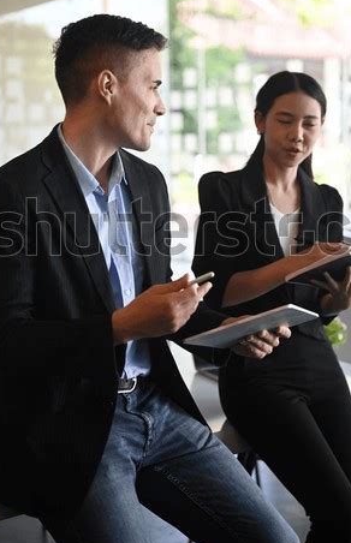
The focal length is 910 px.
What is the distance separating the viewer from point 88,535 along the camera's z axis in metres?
1.69

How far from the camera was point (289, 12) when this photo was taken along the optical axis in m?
5.99

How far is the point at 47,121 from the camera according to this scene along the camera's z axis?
5512 mm

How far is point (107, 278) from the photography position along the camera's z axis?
183 cm

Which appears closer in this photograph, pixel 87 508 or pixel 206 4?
pixel 87 508

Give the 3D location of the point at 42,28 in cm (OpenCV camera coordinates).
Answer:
(-80, -146, 544)

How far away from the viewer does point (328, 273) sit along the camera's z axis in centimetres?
220

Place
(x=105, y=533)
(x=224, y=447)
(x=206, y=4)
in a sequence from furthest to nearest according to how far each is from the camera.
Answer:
1. (x=206, y=4)
2. (x=224, y=447)
3. (x=105, y=533)

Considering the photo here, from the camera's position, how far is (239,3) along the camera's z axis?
255 inches

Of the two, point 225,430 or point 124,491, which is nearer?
point 124,491

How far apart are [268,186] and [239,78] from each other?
4.24 meters

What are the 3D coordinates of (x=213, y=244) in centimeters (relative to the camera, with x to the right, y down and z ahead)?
(10, -7, 241)

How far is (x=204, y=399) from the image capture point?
238 cm

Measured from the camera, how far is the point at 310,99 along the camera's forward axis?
8.13 ft

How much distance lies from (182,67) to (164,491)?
16.9 feet

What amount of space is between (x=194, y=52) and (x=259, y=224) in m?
4.52

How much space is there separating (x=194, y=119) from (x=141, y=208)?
4763mm

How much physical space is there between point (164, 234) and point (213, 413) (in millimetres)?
498

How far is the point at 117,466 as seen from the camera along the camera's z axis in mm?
1791

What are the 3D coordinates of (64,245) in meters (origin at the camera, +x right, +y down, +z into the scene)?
(-0.22, -0.05, 1.78)

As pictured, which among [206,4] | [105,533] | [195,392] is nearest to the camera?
[105,533]

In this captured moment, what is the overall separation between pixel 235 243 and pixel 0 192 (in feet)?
2.75

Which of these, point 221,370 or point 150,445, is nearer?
point 150,445
